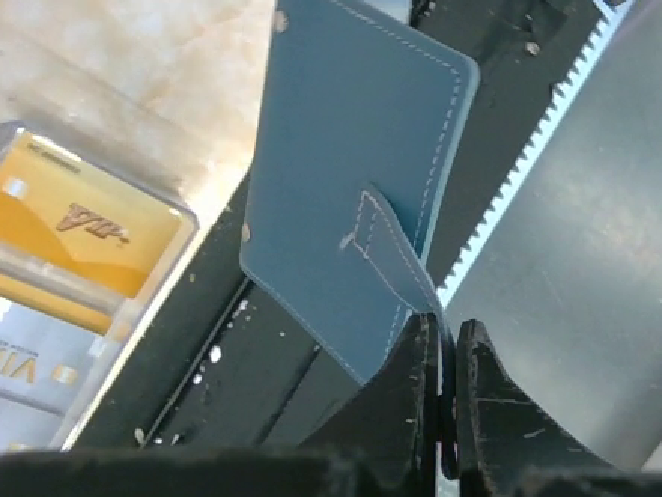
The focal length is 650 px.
Input: What's the depth of the spot at pixel (24, 408) in this frame?
A: 234mm
B: 145mm
C: 376mm
Output: C
Input: Find the real distance, not the image one, between the spot at pixel (364, 256) and the spot at pixel (573, 314).
A: 118mm
B: 371mm
C: 67mm
D: 210mm
Output: B
Input: which is nearer, the spot at pixel (364, 256) or the spot at pixel (14, 175)
A: the spot at pixel (364, 256)
B: the spot at pixel (14, 175)
Output: A
Input: How much farther away does the spot at pixel (504, 20) sit than the spot at pixel (133, 226)?
A: 60mm
B: 14mm
C: 7mm
D: 30mm
Output: A
Input: Between the spot at pixel (42, 262) and the spot at pixel (573, 314), which is nearer the lens?
A: the spot at pixel (42, 262)
B: the spot at pixel (573, 314)
Output: A
